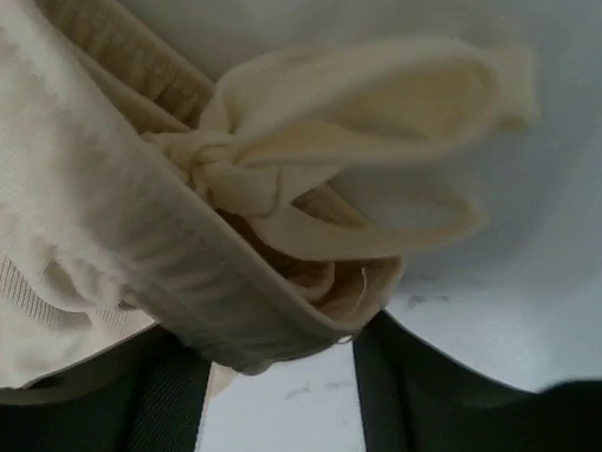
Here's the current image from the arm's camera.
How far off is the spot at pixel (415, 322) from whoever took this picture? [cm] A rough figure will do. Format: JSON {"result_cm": 16}
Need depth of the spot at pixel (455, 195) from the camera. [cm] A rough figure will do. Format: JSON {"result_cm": 12}
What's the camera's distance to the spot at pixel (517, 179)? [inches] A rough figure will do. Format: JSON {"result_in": 5}
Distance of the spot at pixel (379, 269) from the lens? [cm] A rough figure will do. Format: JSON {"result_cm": 13}
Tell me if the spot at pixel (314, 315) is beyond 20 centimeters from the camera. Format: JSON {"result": false}
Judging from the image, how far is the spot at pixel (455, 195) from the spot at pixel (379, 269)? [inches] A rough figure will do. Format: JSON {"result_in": 1}
